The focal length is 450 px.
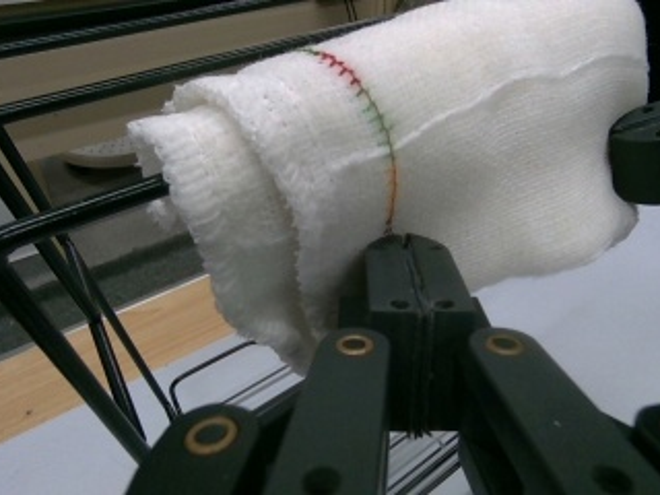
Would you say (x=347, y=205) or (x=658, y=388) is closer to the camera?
(x=347, y=205)

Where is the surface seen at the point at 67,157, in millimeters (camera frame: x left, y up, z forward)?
(931, 319, 1642)

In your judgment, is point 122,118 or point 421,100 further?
point 122,118

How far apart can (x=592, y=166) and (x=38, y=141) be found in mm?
1343

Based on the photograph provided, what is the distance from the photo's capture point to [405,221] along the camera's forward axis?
0.324ft

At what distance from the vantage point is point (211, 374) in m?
0.359

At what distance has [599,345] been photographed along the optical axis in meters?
0.360

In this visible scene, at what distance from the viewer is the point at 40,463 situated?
0.312m

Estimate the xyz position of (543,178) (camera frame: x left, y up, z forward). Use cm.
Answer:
(-6.0, 1.9, 12.2)

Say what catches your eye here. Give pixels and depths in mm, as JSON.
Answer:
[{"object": "folded white towel", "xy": [436, 145], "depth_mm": 96}]

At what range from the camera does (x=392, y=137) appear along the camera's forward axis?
0.336ft

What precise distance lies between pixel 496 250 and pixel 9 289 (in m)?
0.104

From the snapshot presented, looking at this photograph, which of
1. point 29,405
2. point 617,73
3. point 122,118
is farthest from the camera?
point 122,118

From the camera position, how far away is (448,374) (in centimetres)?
7.6

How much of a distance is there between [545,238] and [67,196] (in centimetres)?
176.9

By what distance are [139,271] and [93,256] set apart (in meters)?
0.172

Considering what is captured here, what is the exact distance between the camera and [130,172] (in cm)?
170.5

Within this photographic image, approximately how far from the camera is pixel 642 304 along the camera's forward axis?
390 mm
